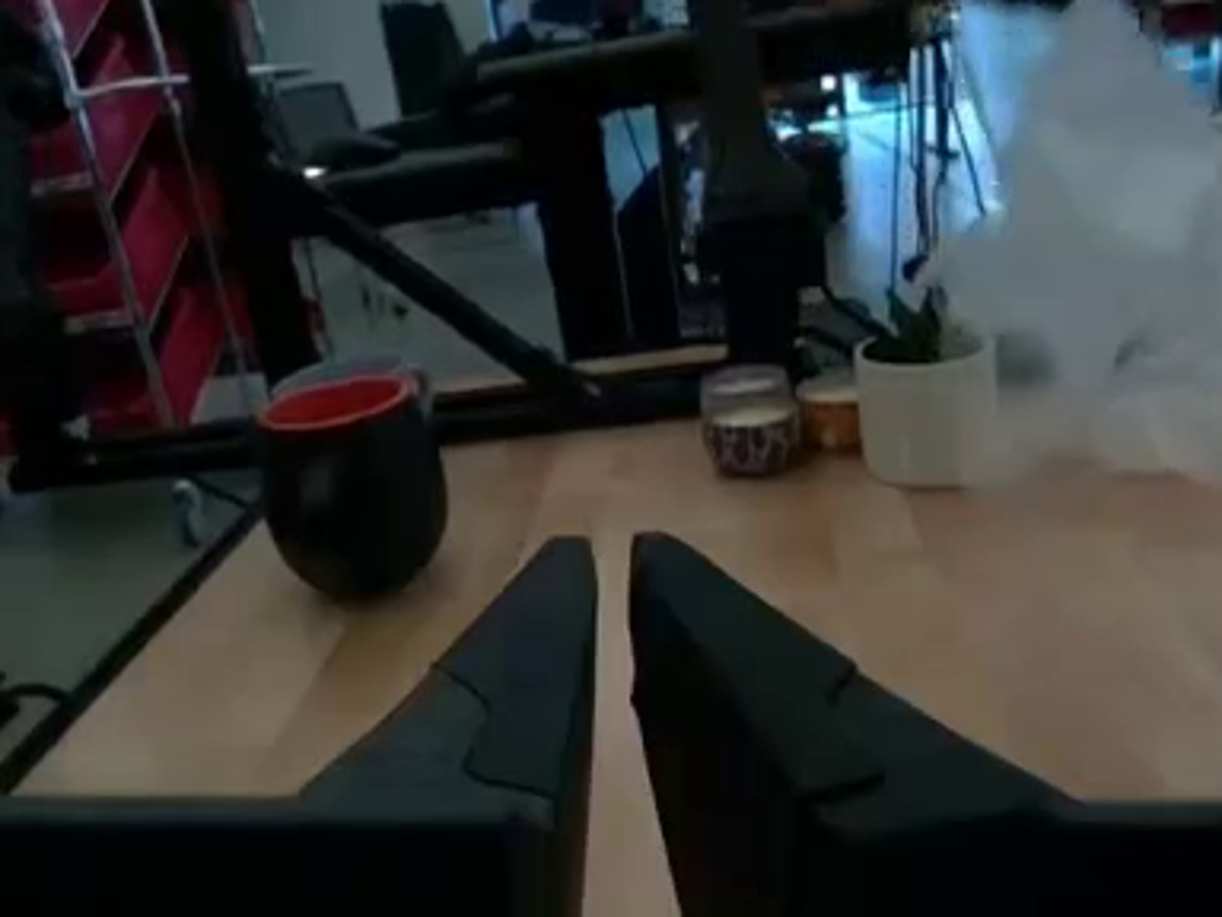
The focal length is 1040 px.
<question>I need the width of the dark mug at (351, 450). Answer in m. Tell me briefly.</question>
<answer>Width-wise, the dark mug at (351, 450) comes in at 0.101 m.</answer>
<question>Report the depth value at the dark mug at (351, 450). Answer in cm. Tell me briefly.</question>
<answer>Along the camera's viewing axis, the dark mug at (351, 450) is 55.6 cm out.</answer>
